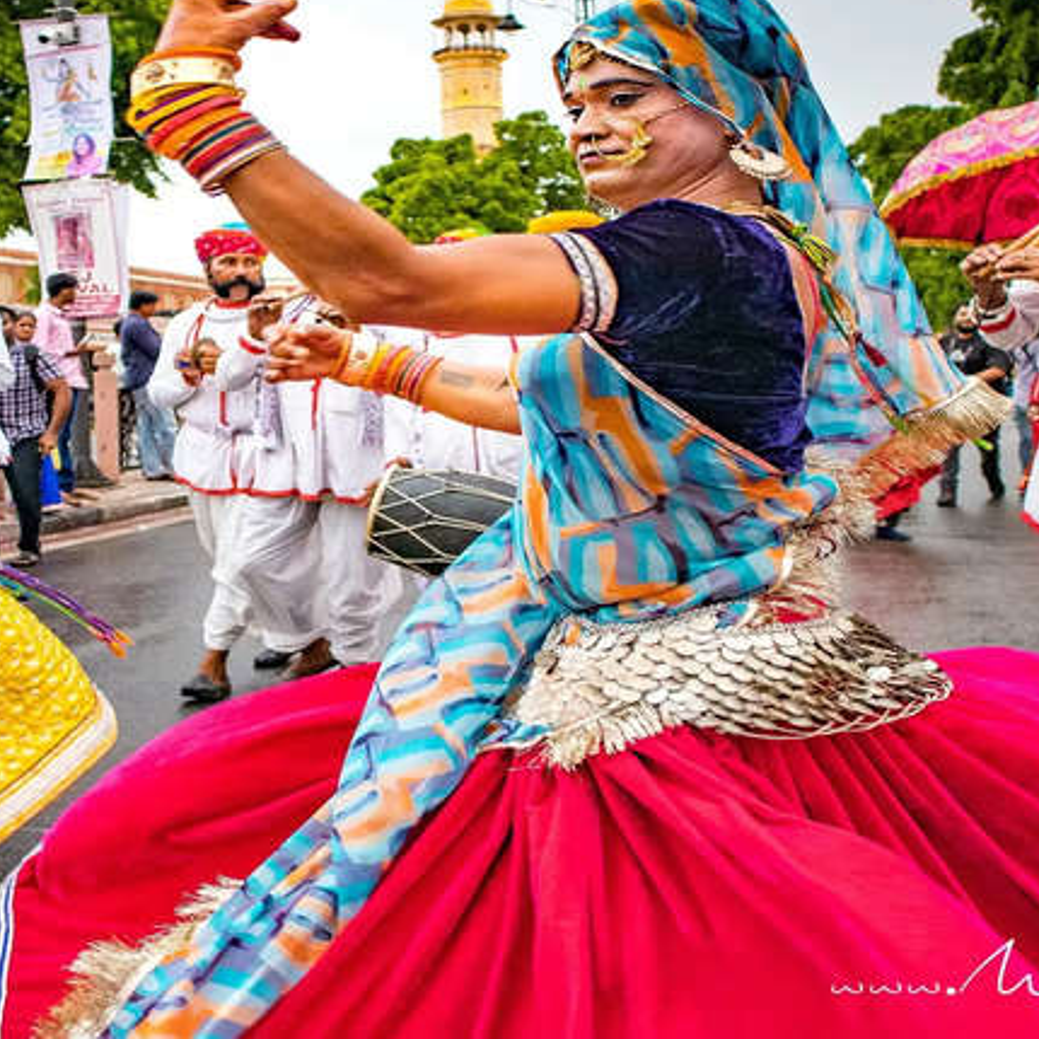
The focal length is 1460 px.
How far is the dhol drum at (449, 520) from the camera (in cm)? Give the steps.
Opposite edges: (369, 507), (512, 507)
Real size ≈ 30.8 cm
Apparent size = 512 − 369 = 143 px
Depth = focal length × real size ÷ apparent size = 1460 × 30.8 ÷ 143 = 314.5 cm
